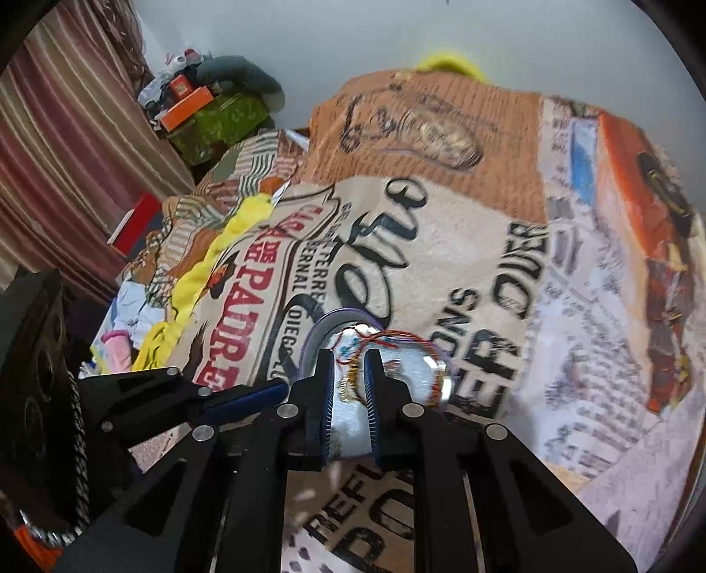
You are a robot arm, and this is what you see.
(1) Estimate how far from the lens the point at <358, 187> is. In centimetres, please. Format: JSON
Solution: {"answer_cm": 31.0}
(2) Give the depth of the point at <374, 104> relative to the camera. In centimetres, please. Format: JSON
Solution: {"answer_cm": 35.6}
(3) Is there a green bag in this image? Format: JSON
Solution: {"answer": true}
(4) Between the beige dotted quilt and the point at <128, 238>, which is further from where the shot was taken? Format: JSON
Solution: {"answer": null}
